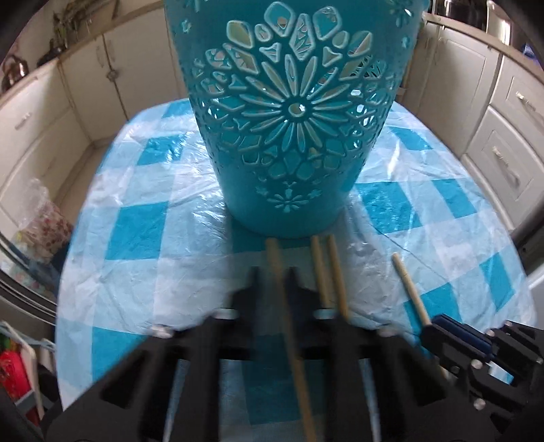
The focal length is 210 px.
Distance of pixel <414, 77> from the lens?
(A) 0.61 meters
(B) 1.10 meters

(A)

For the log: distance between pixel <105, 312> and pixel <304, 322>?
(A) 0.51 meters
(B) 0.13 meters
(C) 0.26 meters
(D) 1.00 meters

(B)

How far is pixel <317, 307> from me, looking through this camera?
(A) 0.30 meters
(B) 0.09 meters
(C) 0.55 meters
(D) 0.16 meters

(B)

